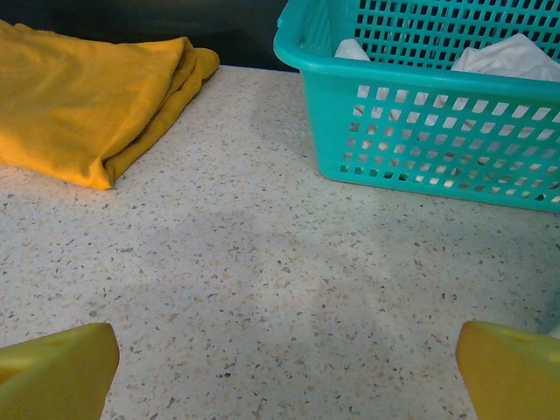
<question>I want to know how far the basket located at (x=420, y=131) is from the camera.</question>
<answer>I'd say 207 millimetres.</answer>
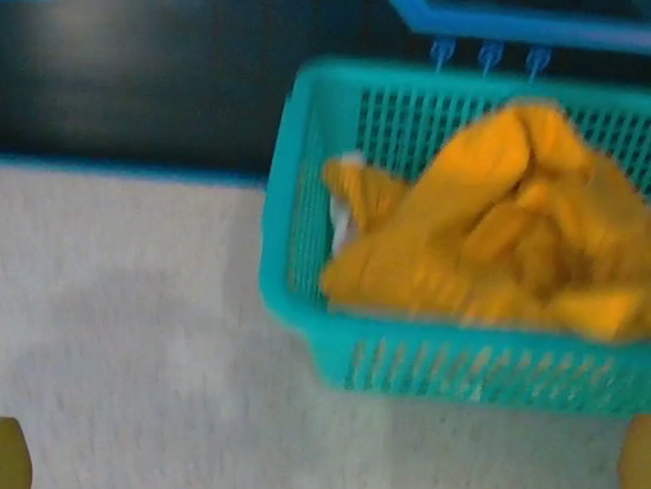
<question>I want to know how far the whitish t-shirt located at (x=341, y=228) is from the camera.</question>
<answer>I'd say 425 millimetres.</answer>
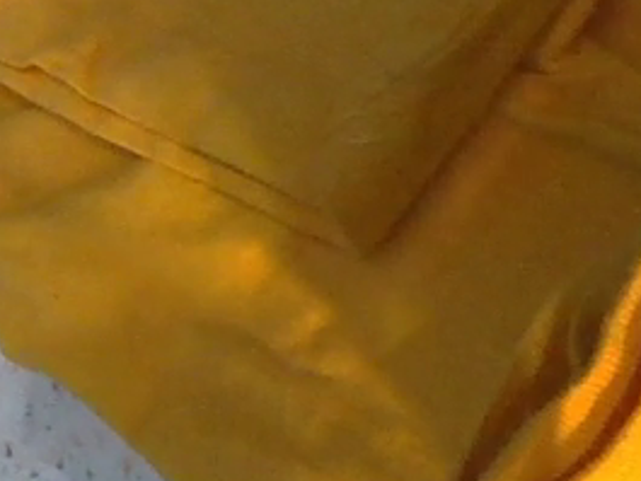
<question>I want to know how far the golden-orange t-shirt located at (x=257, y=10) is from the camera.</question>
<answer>I'd say 182 millimetres.</answer>
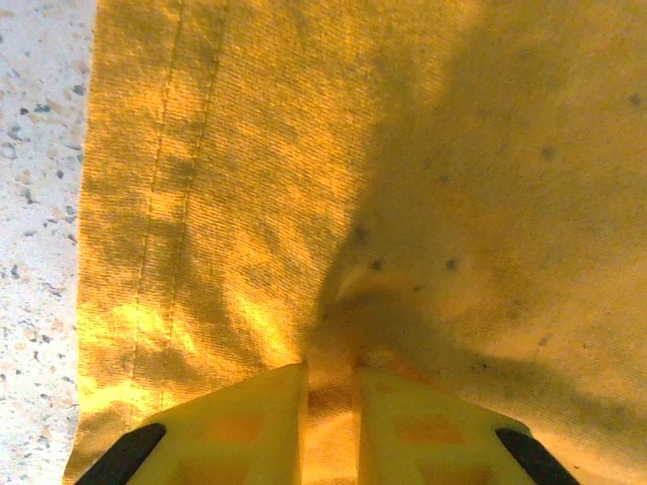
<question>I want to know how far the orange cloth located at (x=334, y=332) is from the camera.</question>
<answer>I'd say 88 millimetres.</answer>
